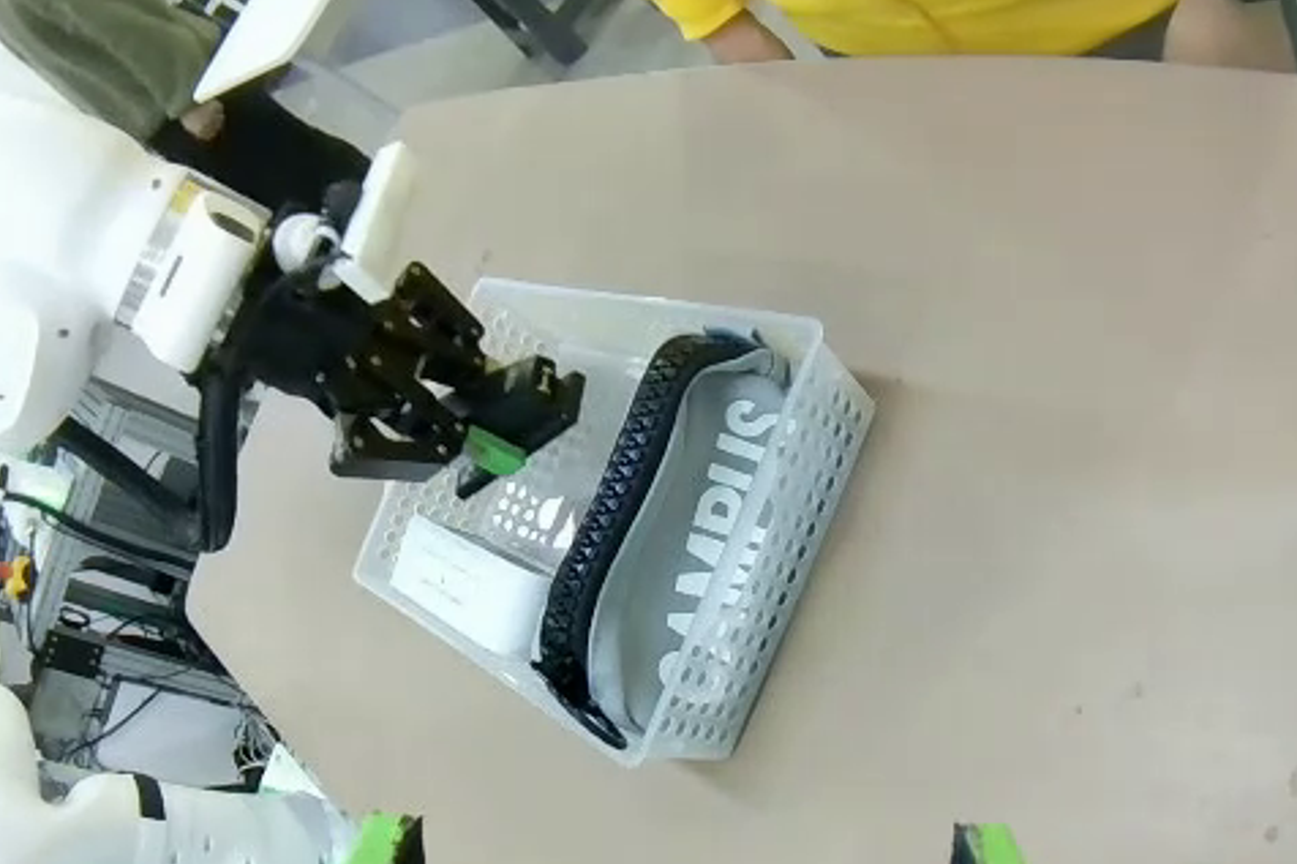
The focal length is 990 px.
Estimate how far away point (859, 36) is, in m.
0.566
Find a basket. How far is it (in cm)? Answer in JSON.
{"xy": [813, 500], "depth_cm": 46.1}
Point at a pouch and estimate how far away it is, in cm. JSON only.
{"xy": [707, 532], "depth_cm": 45.1}
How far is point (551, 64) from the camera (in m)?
2.527
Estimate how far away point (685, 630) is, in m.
0.444
